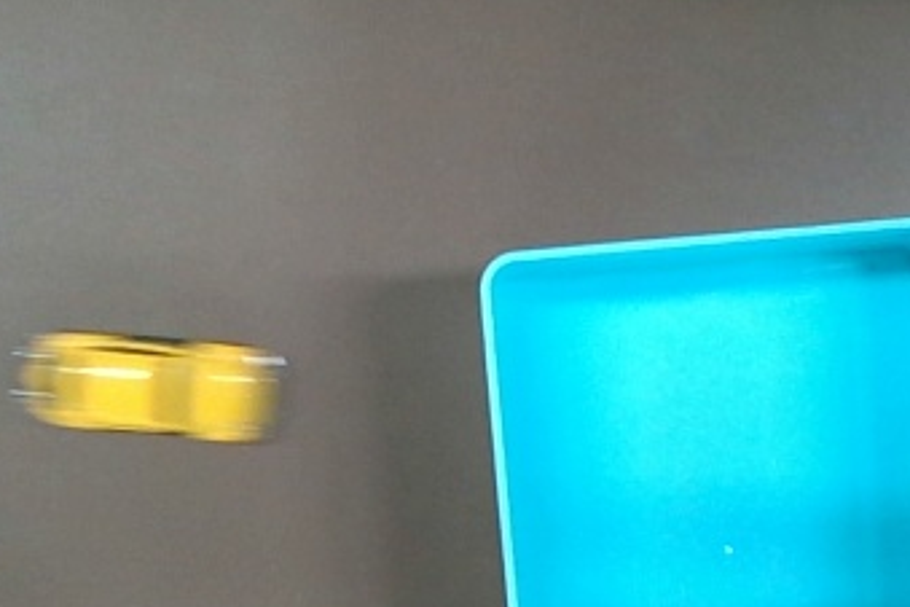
> Pushing the yellow beetle car from its right side in the image, would it travel toward the middle or the edge of the photo?
The edge.
> After a vertical flip of this frame, where would the yellow beetle car appear: left or right?
Left.
